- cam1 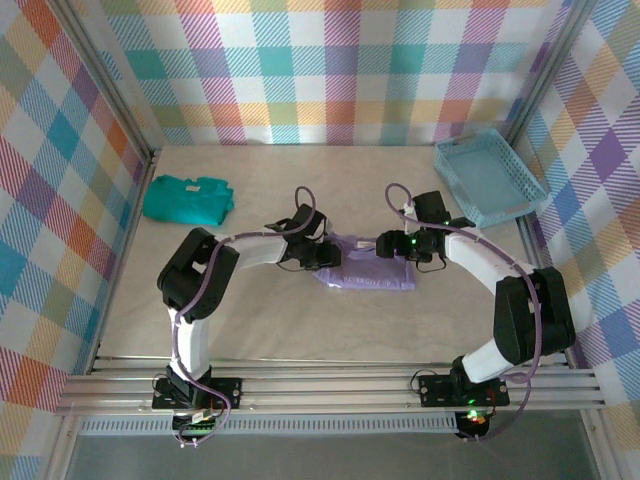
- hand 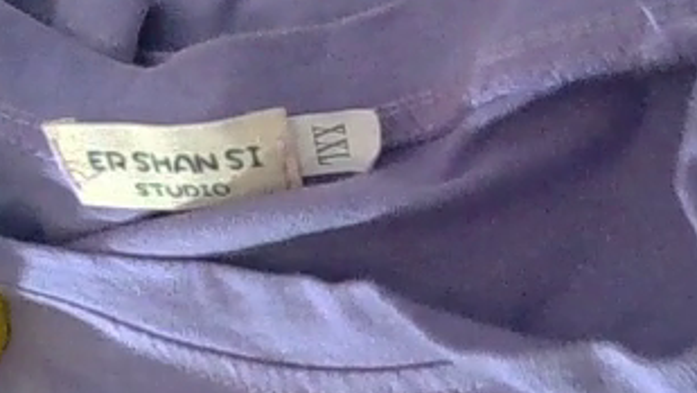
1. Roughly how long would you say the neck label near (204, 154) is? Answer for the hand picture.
Probably 5.3 centimetres.
